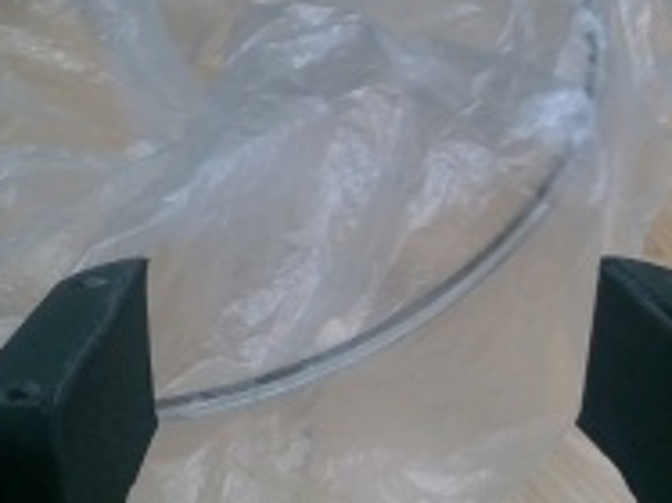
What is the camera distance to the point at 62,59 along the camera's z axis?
20.0cm

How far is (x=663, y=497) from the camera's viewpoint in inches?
3.39

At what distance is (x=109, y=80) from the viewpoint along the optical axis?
0.202 meters

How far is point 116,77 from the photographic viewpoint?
0.202 metres

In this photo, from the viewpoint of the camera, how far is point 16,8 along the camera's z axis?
197 millimetres

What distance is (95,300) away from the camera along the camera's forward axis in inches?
3.44

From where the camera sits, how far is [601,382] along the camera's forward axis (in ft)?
0.327

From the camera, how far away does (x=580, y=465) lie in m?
0.254
